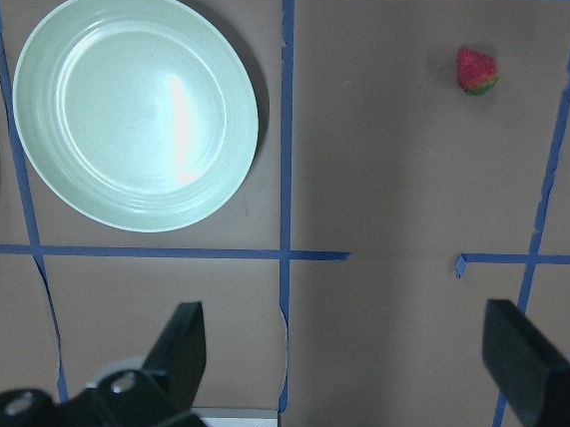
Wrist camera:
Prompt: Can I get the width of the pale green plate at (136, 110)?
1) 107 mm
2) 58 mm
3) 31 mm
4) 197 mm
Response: 4

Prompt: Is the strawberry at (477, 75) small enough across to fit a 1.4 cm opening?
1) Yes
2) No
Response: 2

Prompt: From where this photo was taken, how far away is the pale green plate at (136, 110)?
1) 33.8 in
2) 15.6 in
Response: 2

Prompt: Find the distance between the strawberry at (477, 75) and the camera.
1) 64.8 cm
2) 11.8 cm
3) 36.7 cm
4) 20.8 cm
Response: 3

